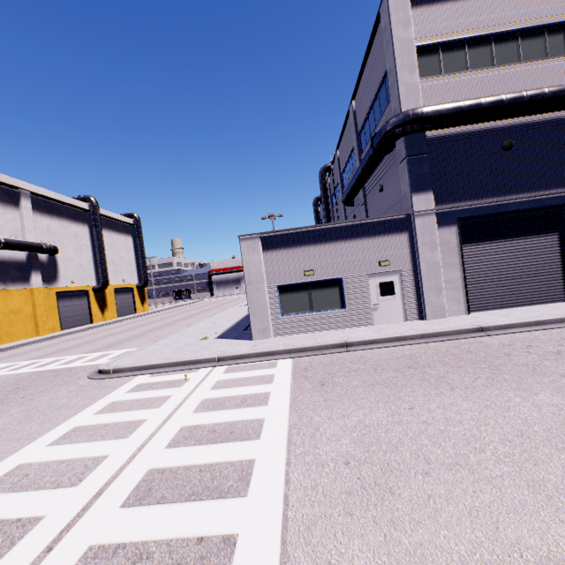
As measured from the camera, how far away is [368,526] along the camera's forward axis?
327 cm

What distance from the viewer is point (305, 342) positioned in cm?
1146

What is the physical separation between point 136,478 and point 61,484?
1338 mm

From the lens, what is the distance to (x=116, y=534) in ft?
11.8

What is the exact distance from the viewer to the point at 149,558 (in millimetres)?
3221

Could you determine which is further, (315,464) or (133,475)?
(133,475)

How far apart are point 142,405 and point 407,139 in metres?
14.5

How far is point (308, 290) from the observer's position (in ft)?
44.0

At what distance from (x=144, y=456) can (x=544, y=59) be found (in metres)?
20.7

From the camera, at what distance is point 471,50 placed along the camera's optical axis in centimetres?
1280

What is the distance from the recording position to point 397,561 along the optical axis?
2.85 meters

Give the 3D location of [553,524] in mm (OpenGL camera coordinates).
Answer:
(2896, -2585, -3014)

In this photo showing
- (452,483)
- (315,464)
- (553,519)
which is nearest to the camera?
(553,519)

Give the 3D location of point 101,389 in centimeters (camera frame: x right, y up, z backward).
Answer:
(-614, -365, -960)

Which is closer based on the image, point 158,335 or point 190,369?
point 190,369

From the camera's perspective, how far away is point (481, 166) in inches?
502

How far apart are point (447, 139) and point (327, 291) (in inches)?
344

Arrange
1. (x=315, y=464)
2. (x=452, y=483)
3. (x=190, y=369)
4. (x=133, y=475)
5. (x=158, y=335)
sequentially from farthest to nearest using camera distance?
(x=158, y=335) → (x=190, y=369) → (x=133, y=475) → (x=315, y=464) → (x=452, y=483)

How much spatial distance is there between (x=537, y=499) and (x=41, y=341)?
3401 centimetres

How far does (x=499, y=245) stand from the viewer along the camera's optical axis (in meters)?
13.1

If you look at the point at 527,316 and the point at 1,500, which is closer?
the point at 1,500

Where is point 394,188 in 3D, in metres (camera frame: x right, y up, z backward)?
(5.99, 5.04, -15.14)

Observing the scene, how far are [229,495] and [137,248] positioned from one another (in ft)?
168
